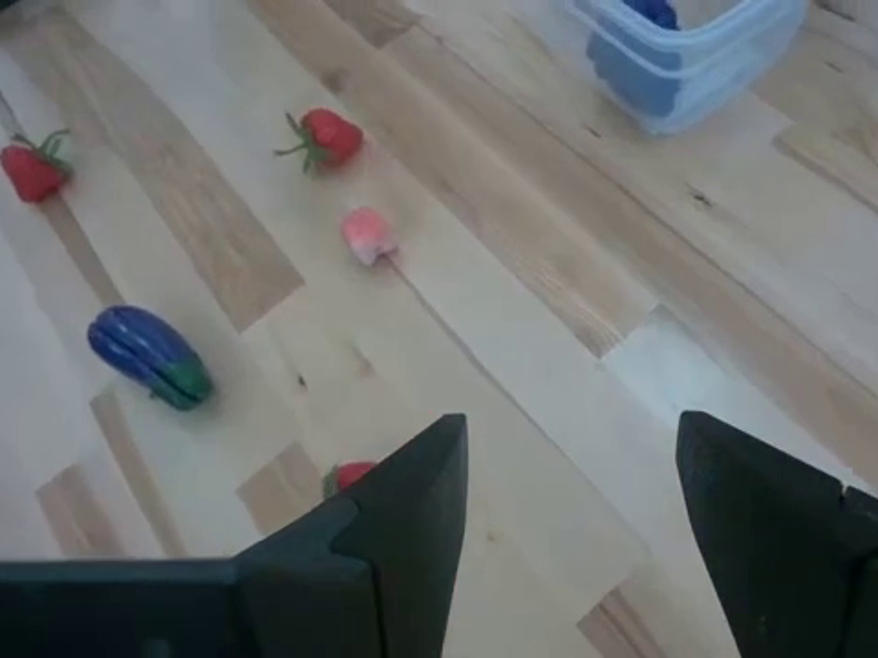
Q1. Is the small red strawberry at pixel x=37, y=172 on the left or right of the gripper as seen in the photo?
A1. left

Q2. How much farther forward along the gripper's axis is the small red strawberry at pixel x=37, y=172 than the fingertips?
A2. 0.287 m

